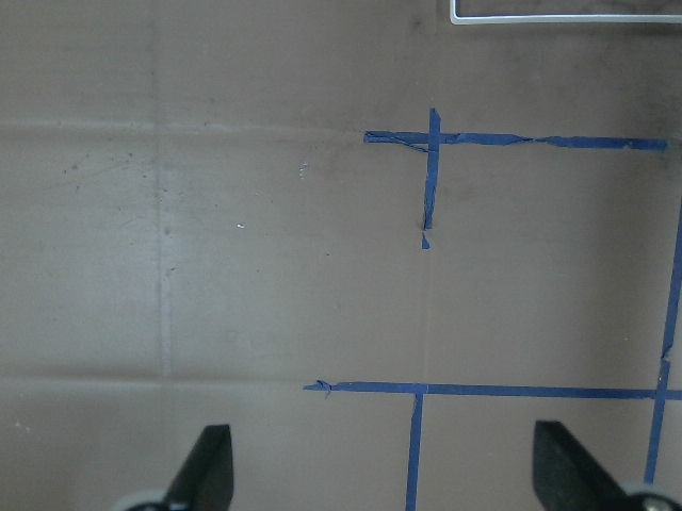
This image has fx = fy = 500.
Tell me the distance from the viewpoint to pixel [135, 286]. About 47.4 cm from the camera.
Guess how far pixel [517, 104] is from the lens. Approximately 44.9 cm.
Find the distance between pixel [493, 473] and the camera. About 50.3 cm.
